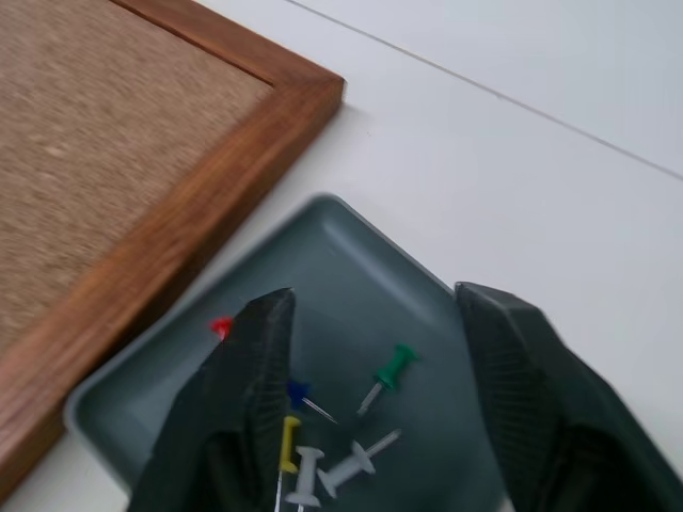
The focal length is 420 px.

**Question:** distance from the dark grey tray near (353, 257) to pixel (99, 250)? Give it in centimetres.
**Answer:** 7.1 cm.

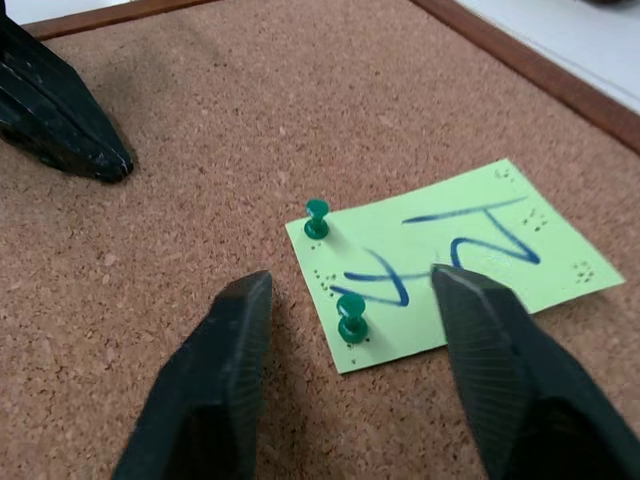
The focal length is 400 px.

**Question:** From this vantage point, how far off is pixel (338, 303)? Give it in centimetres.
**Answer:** 10.1 cm.

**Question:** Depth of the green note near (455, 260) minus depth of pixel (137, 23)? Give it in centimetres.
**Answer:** -9.5 cm.

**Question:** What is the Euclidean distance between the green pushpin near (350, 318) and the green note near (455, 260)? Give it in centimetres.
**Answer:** 3.8 cm.

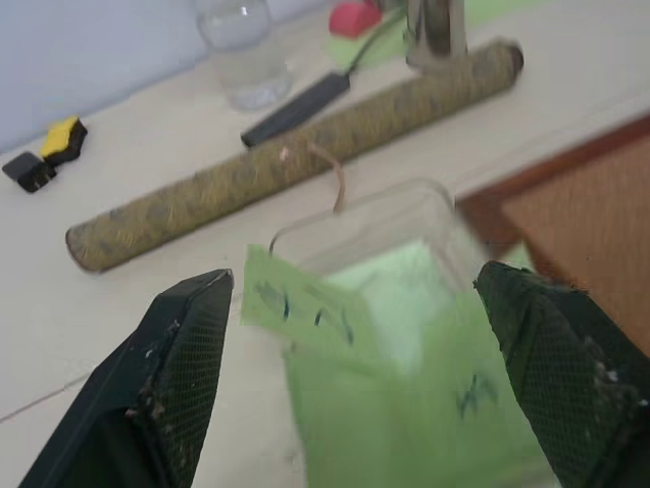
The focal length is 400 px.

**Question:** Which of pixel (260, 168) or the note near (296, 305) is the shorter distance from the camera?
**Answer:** The note near (296, 305).

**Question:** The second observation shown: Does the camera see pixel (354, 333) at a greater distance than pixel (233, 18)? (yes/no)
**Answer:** No.

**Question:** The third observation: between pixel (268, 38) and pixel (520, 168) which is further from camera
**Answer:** Pixel (268, 38).

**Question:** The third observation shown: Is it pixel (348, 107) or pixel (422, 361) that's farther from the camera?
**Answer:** Pixel (348, 107).

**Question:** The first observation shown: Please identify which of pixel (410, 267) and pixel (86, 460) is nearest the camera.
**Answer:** Pixel (86, 460).

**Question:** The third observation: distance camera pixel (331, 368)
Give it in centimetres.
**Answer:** 17.9 cm.

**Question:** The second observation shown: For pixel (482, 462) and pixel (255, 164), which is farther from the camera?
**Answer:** Pixel (255, 164).

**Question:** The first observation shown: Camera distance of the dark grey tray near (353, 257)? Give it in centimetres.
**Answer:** 12.9 cm.

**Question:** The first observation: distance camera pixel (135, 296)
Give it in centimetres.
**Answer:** 10.7 cm.

